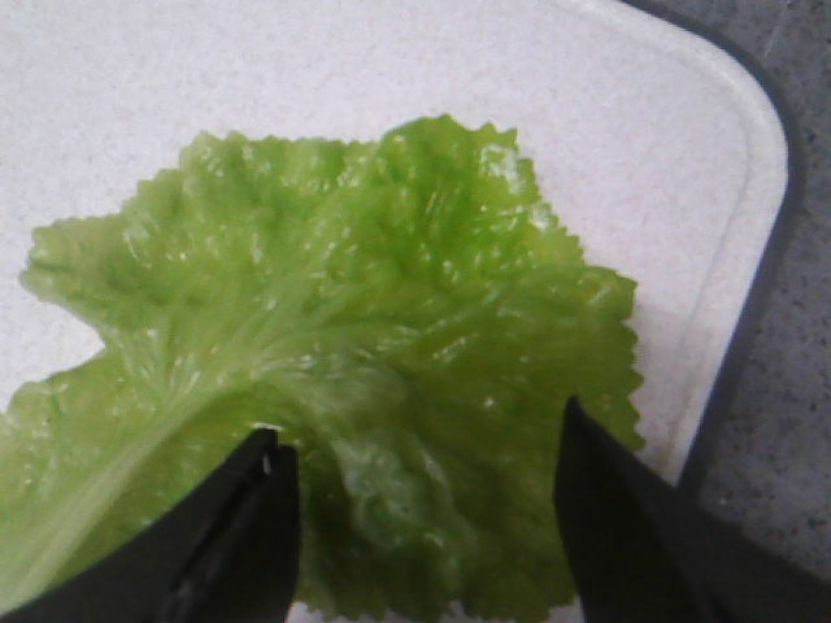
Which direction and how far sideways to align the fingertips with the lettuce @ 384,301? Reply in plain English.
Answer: I'd say 1 cm left.
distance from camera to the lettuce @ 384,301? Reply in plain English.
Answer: Estimated at 13 cm.
